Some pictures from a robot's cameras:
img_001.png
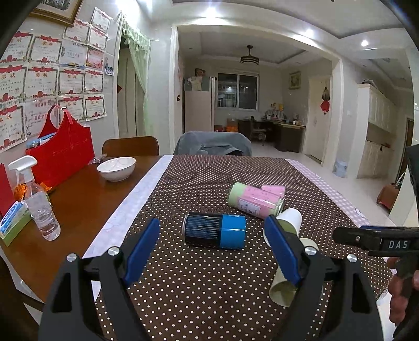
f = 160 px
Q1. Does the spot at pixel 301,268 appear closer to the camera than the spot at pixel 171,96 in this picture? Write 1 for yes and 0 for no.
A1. 1

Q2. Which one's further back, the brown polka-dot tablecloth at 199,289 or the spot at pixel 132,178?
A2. The farther one is the spot at pixel 132,178.

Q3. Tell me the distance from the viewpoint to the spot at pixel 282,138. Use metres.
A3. It's roughly 3.63 m from the lens.

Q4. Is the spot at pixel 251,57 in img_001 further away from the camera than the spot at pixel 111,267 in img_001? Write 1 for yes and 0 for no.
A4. 1

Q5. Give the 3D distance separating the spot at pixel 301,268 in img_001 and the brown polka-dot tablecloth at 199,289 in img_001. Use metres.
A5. I'd say 0.21 m.

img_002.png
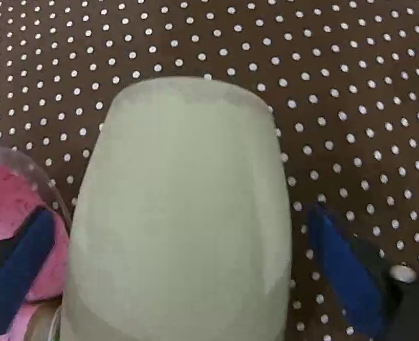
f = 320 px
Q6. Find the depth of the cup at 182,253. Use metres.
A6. Looks like 0.08 m.

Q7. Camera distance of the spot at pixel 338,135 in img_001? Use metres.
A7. That's 2.35 m.

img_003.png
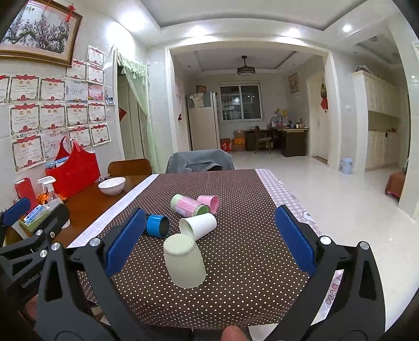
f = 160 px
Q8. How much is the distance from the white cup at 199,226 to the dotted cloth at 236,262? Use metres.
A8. I get 0.13 m.

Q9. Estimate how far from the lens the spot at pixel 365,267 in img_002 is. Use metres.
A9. It's 0.08 m away.

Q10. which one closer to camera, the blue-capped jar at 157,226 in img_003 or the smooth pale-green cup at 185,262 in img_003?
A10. The nearer one is the smooth pale-green cup.

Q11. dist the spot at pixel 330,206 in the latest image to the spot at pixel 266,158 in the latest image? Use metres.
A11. Somewhere around 2.50 m.

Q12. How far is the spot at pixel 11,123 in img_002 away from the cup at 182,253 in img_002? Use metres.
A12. Around 0.11 m.

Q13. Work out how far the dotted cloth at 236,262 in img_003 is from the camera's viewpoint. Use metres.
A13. The camera is 0.32 m from the dotted cloth at 236,262 in img_003.

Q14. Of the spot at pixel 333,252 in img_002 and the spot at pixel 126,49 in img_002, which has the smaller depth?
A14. Should be the spot at pixel 333,252 in img_002.

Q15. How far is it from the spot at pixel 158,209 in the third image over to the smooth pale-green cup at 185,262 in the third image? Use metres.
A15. Estimated: 0.38 m.

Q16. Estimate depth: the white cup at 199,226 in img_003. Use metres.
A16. The depth is 0.39 m.

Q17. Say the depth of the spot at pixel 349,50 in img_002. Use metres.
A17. Close to 0.12 m.

